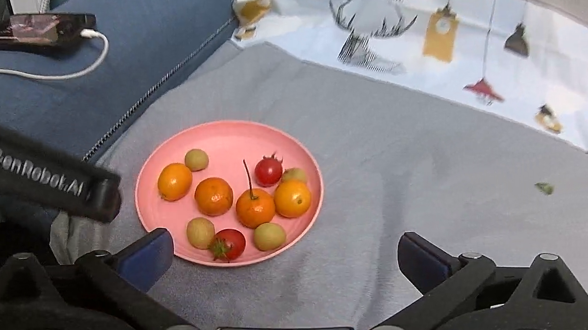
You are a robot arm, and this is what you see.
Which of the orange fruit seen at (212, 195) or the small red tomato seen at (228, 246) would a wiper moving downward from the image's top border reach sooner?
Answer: The orange fruit
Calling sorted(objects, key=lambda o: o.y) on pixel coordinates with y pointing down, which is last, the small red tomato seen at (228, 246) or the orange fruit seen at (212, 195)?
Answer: The small red tomato
